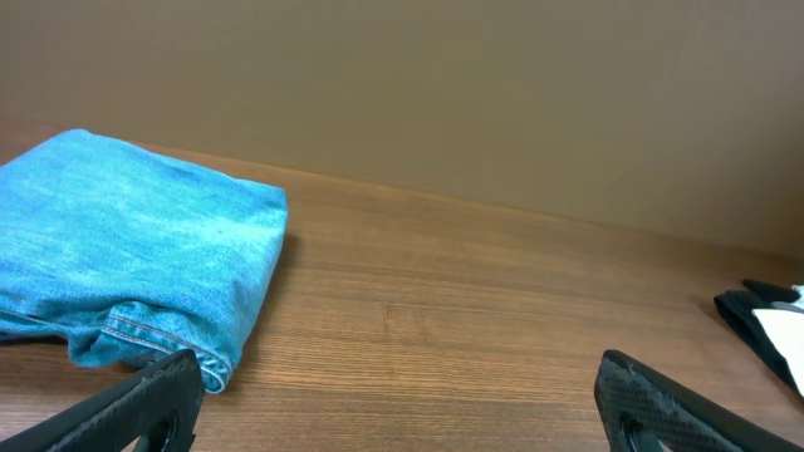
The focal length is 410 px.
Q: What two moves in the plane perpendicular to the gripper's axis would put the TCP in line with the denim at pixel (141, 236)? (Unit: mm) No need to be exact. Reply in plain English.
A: To line the gripper up with the denim at pixel (141, 236) in its own frame, it should move 201 mm left and 71 mm down.
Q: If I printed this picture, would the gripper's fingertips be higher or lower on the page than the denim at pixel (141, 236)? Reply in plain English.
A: In the picture, the gripper's fingertips appear lower than the denim at pixel (141, 236).
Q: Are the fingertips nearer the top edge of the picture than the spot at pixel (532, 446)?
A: Yes.
